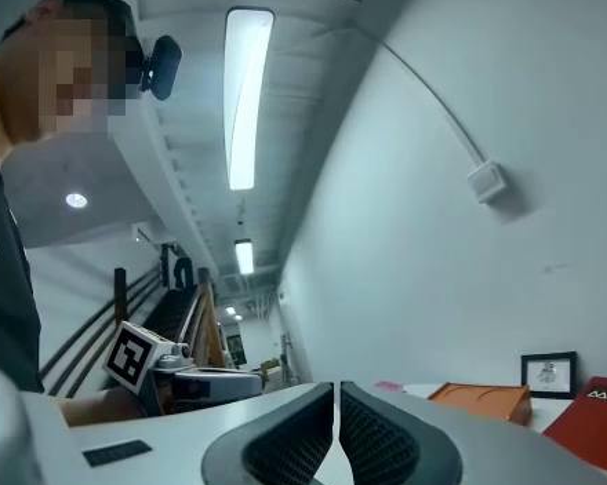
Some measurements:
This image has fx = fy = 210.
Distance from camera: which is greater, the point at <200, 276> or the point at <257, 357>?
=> The point at <257, 357>
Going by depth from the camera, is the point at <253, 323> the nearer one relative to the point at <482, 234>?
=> Nope
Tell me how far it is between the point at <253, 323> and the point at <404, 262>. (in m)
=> Roughly 3.9 m
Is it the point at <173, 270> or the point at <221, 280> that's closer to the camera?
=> The point at <221, 280>
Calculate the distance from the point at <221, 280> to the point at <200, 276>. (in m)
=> Roughly 0.9 m
